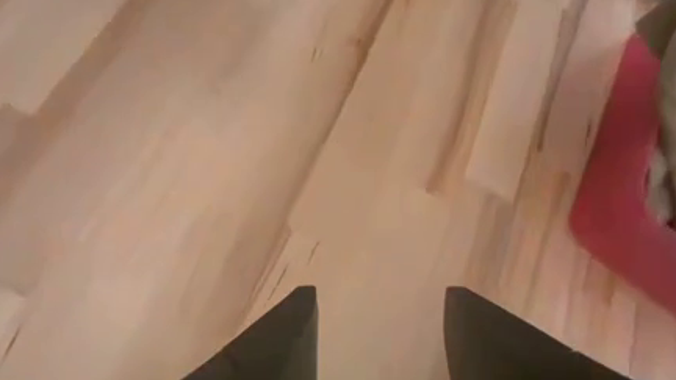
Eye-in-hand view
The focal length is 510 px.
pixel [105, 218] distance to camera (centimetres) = 25
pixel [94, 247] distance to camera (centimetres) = 24
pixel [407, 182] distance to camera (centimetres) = 32
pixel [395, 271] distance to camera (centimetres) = 30
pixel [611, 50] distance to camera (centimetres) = 45
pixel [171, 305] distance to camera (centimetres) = 24
